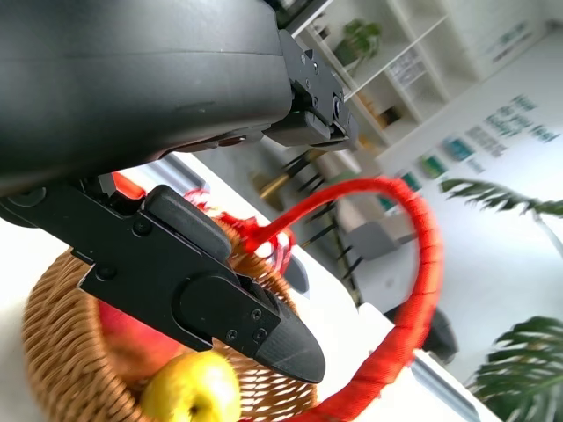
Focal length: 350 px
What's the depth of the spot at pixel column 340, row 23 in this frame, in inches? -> Approximately 120.1 in.
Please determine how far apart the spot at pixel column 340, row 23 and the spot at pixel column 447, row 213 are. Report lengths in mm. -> ~1876 mm
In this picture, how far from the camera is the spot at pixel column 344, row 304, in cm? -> Approximately 64.2 cm.
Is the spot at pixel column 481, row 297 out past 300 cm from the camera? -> Nope.
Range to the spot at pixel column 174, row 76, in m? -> Its depth is about 0.065 m.
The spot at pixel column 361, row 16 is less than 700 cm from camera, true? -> Yep.
